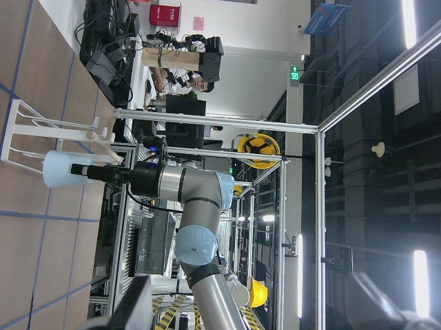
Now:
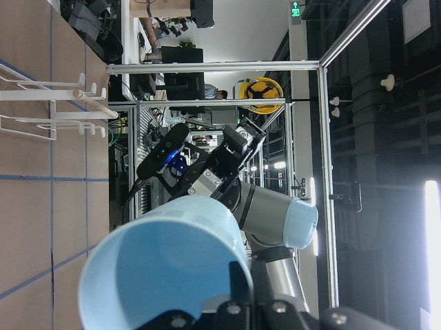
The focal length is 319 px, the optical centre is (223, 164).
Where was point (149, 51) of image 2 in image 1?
[155, 98]
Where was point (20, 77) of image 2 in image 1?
[35, 114]
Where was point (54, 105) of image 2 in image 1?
[61, 144]
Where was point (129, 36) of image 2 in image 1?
[138, 82]
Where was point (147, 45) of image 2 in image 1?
[153, 91]
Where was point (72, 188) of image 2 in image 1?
[63, 227]
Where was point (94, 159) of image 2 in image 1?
[89, 199]
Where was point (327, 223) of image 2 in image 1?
[318, 286]
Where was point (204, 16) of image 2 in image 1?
[211, 72]
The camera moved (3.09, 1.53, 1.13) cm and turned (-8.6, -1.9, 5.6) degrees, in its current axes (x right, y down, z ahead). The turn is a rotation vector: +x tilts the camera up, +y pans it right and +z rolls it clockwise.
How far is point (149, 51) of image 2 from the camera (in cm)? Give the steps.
Same point in image 1: (155, 98)
Lens distortion: small
With the camera's turn undone = (155, 98) rotated by (8.6, 1.9, -5.6) degrees = (155, 54)
Shift in x = 155 - 149 = 6 px, too small to triangulate
Depth ≈ 238.2 cm
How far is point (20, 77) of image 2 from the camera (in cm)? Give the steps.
Same point in image 1: (35, 114)
Lens distortion: small
With the camera's turn undone = (35, 114) rotated by (8.6, 1.9, -5.6) degrees = (37, 84)
Shift in x = 37 - 20 = 17 px
Pixels from centre = 37 - 223 = -186 px
Depth = (focal length · move right - pixels from centre · move ahead) / shift = (319 · 3.09 - (-186) · 1.13) / 17 = (985.71 - (-210.18)) / 17 = 1195.89 / 17 = 70.3 cm
